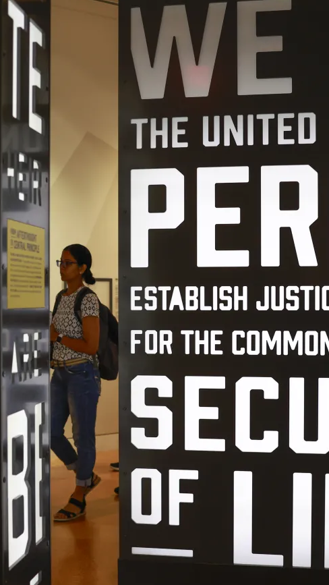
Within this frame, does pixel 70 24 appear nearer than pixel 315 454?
No

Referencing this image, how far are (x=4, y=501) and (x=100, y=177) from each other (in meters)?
5.04

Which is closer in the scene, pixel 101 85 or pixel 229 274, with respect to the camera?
pixel 229 274

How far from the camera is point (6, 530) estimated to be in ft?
6.84

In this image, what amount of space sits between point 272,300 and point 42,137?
142cm

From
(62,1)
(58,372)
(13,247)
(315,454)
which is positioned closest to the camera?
(13,247)

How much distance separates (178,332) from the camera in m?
3.44

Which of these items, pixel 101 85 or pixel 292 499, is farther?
pixel 101 85

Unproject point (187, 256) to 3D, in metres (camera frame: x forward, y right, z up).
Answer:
(3.44, 0.10, 0.16)

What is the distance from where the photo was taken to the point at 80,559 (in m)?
3.91

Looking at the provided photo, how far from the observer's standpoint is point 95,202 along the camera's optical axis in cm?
680

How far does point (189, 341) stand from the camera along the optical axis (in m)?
3.44

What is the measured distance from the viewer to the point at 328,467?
3.35 meters

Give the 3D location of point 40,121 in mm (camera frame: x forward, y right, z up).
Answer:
(2358, -389, 534)

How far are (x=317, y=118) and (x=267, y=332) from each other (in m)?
0.98

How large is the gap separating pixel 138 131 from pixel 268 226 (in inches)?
29.2

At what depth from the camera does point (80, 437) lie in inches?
181

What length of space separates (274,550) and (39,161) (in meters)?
2.07

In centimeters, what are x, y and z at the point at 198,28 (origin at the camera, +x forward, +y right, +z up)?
(342, 15, 119)

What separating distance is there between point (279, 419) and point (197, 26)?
1808mm

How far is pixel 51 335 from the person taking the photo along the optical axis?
14.9 ft

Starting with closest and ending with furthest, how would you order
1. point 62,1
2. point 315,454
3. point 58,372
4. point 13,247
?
point 13,247 < point 315,454 < point 58,372 < point 62,1

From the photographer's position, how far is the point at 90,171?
6.77 m
